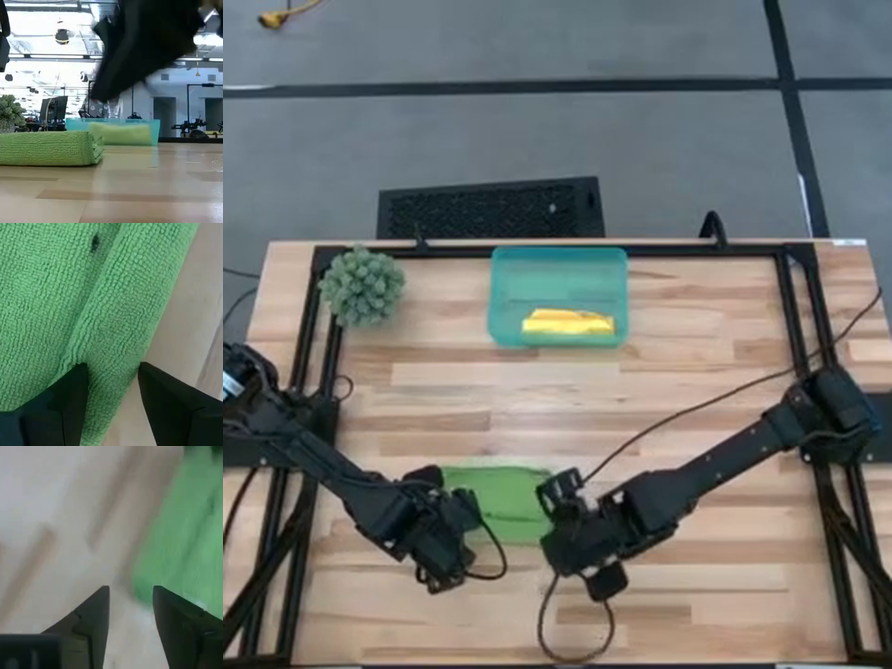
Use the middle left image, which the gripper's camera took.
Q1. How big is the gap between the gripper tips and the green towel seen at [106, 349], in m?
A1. 0.018

